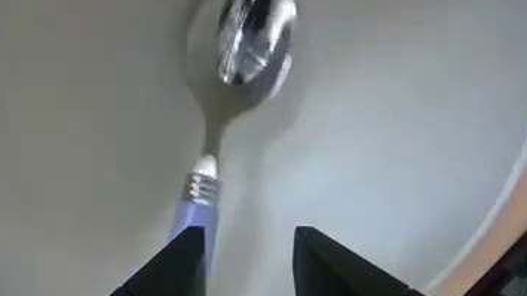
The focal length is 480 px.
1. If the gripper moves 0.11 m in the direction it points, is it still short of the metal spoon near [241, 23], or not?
nope
